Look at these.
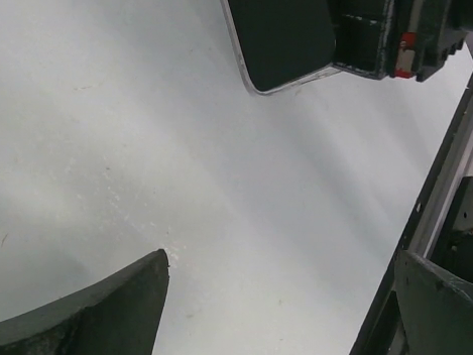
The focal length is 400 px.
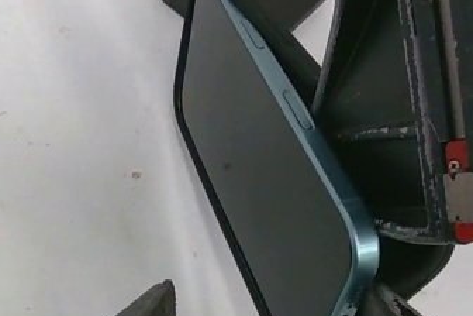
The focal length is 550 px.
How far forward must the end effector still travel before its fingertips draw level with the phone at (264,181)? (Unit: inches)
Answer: 1.6 in ahead.
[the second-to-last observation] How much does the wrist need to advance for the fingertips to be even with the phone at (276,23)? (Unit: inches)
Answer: It's 5.2 in.
